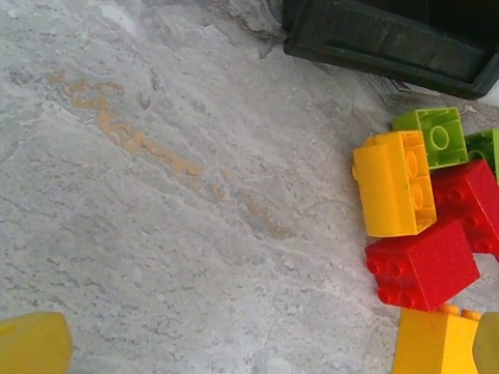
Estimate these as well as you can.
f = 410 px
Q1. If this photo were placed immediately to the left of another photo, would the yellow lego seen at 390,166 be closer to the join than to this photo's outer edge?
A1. yes

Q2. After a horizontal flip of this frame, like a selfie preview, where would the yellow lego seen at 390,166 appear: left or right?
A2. left

